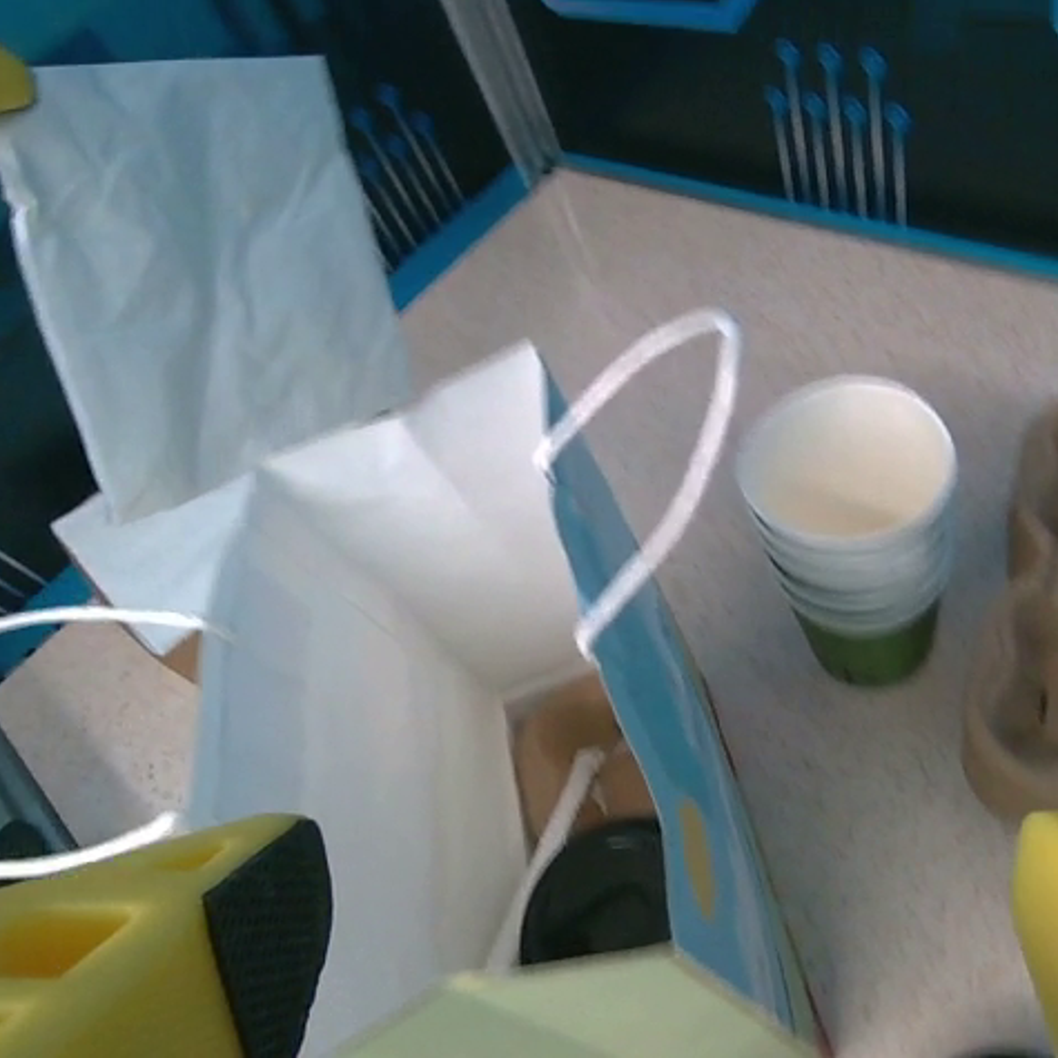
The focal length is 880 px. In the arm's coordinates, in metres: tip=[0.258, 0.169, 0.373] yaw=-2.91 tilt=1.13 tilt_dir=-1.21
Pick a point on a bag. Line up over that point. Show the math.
Bag: pixel (361, 658)
Going straight down, the gripper lands: below the picture
Error right in the picture ≈ -0.171 m
Error up in the picture ≈ 0.144 m
Picture right, in the arm's axes = (cos(yaw), sin(yaw)) = (cos(-2.91), sin(-2.91)) = (-0.973, -0.230)
Picture up, in the arm's axes = (-sin(yaw), cos(yaw)) = (0.230, -0.973)
Move = error right * picture right + error up * picture up = -0.171 * (-0.973, -0.230) + 0.144 * (0.230, -0.973) = (0.200, -0.101) m
Target = tip + move = (0.258, 0.169) + (0.200, -0.101) = (0.458, 0.068) m
Distance to move = sqrt(0.200^2 + (-0.101)^2) = 0.224 m
Lined up already (within 0.02 m)? 0.224 >= 0.02, so no
